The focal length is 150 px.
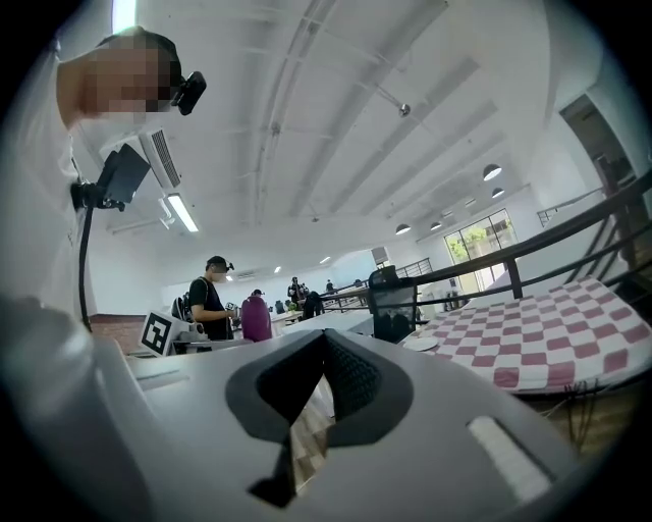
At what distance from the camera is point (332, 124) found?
2.235 meters

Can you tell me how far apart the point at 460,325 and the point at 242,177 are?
3626 mm

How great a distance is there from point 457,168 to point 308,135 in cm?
458.3

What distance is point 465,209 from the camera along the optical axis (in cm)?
449.2

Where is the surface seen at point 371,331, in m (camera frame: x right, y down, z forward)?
(0.442, 0.739, 1.381)

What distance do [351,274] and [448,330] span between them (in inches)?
190.60

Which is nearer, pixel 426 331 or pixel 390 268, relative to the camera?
pixel 426 331

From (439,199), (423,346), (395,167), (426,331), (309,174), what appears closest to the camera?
(423,346)

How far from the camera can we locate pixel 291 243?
15.662 ft

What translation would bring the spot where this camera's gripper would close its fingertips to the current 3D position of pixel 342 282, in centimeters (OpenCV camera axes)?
(60.4, 90.0, 527.4)

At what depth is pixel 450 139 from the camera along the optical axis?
266.4cm

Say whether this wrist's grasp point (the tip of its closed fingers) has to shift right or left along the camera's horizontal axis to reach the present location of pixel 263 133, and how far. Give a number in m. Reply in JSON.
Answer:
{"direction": "left", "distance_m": 0.923}

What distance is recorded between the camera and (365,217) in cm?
576.9

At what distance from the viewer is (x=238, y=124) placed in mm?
1635

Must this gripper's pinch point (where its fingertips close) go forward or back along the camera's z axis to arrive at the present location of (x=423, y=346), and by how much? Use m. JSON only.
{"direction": "forward", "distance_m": 0.509}

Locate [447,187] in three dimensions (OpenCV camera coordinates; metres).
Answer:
(4.375, -2.477, 4.424)

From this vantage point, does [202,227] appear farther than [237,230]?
No

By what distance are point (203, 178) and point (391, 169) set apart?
450.7 cm

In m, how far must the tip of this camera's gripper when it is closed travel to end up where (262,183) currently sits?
3.279

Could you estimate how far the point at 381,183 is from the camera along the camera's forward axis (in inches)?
170.99

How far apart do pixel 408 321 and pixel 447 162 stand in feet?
16.099

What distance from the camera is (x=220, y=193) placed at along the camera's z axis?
2742mm

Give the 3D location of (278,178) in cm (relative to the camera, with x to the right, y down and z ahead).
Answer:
(-103.6, -169.0, 310.1)

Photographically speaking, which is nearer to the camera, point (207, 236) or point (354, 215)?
point (207, 236)

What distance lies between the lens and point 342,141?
2.399m

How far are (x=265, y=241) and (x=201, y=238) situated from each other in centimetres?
189.8

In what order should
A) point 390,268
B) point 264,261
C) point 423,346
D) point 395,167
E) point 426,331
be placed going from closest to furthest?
1. point 423,346
2. point 426,331
3. point 390,268
4. point 395,167
5. point 264,261
